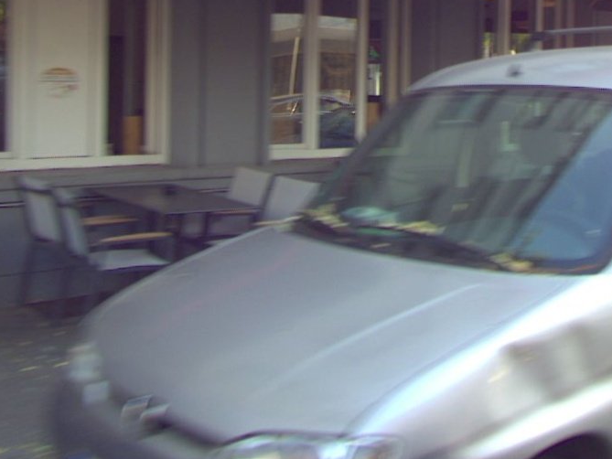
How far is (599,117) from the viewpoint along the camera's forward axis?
11.6ft

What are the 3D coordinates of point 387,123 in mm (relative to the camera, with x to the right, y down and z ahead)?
(338, -421, 3692)

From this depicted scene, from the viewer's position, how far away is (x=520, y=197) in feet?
13.8

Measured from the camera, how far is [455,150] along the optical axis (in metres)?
3.11

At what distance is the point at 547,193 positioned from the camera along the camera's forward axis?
13.5 feet

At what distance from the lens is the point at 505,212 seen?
167 inches

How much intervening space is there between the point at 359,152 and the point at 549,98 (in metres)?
0.77

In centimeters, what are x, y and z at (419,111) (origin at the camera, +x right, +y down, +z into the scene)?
(45, -46, 356)

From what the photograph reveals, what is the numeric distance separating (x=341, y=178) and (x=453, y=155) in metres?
0.54

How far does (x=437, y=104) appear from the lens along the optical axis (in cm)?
351

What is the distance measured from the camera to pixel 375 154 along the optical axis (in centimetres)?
353

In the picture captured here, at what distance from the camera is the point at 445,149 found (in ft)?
10.4

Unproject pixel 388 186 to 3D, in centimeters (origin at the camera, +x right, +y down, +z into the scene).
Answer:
(30, -16, 329)

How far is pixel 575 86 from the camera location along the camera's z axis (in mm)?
3180
